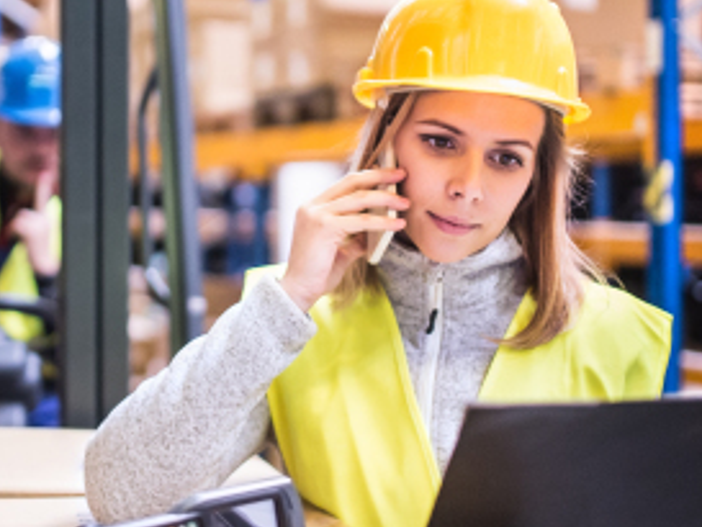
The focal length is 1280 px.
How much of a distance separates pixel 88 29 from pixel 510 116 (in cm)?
76

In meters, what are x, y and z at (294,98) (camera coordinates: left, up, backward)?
(0.27, 0.78, -6.04)

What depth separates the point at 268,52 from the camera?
240 inches

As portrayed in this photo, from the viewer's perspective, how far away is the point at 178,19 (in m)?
2.65

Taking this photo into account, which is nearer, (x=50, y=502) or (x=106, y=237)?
(x=50, y=502)

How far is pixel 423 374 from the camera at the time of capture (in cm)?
179

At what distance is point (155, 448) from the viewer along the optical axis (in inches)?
63.8

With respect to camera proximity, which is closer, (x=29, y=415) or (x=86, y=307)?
(x=86, y=307)

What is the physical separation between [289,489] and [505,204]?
57 cm

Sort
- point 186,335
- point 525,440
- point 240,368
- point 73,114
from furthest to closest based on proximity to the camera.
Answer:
point 186,335
point 73,114
point 240,368
point 525,440

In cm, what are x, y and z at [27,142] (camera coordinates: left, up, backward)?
(91, 34, -350)

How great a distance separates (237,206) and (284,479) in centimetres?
940

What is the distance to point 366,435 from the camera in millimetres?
1721

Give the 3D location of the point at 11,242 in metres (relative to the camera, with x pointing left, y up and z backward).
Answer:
(0.96, 0.06, -3.52)

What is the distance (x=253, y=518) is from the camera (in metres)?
1.34

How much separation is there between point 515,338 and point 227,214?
8979mm

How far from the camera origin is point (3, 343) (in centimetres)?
282

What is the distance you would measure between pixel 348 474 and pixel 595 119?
119 inches

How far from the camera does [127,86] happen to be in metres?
2.11

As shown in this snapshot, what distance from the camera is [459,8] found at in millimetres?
1681

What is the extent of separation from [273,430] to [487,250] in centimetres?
40

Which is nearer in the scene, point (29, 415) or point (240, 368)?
point (240, 368)

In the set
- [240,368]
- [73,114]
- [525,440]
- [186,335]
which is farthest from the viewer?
[186,335]
